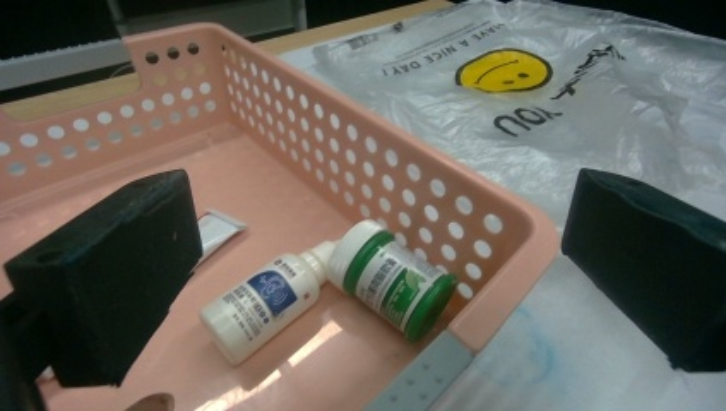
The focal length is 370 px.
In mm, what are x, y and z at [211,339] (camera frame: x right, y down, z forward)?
(-77, 67, 186)

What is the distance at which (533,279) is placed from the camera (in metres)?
0.12

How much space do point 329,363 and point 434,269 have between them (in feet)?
0.22

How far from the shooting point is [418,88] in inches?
15.08

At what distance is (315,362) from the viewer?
0.18 metres

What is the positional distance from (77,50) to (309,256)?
0.696ft

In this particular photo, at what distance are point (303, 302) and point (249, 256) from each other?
5.8 cm

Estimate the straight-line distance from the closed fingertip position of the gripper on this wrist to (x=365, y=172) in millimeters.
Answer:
98

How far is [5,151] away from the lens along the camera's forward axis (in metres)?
0.24

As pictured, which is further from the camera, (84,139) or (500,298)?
(84,139)

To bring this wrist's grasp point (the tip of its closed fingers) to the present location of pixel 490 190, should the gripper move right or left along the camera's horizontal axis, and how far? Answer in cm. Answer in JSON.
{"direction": "right", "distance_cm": 4.5}

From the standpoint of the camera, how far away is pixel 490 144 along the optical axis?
31.8 centimetres

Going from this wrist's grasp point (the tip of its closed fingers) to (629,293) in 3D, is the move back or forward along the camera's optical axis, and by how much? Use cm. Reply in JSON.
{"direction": "back", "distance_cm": 3.7}

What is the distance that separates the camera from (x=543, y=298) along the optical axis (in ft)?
0.69

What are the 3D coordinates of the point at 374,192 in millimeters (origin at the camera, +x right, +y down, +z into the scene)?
(6, -7, 205)

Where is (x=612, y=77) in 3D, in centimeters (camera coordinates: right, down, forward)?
(27.5, -14.2, 40.8)

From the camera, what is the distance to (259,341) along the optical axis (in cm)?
17.6

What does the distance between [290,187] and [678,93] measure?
0.41 meters

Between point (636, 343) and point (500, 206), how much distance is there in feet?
0.40

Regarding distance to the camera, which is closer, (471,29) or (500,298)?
(500,298)

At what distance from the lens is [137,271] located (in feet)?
0.21

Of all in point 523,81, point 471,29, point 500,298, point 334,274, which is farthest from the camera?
point 471,29

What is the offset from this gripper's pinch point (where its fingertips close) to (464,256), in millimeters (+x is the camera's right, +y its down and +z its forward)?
(41, 27, 60)

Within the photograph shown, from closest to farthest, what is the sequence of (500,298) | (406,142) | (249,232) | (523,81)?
(500,298), (406,142), (249,232), (523,81)

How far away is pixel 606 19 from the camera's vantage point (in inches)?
19.80

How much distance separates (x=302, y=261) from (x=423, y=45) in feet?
1.18

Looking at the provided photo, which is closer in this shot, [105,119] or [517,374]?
[517,374]
